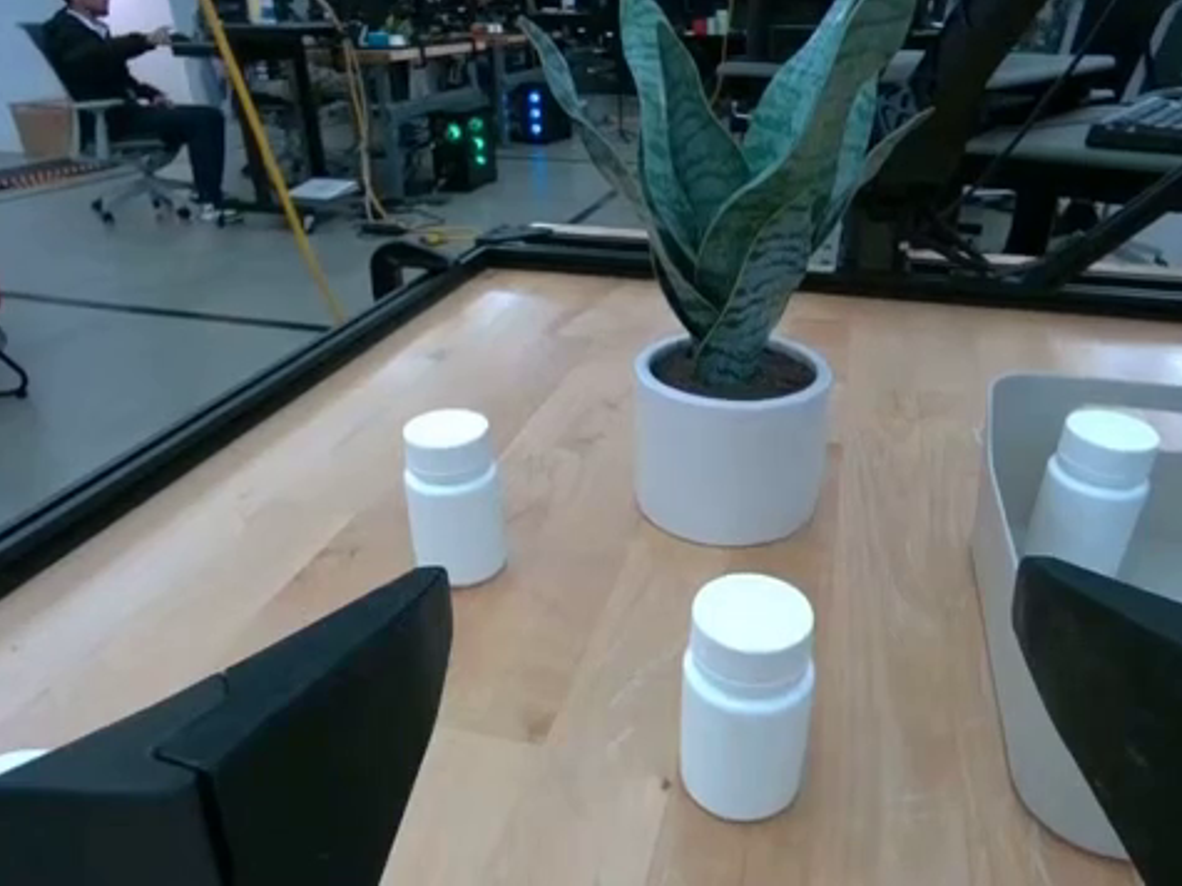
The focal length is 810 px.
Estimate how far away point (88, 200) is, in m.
4.386
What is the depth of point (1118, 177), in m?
1.032
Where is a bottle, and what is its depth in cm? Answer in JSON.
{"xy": [750, 653], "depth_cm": 22.6}
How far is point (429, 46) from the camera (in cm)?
457.1
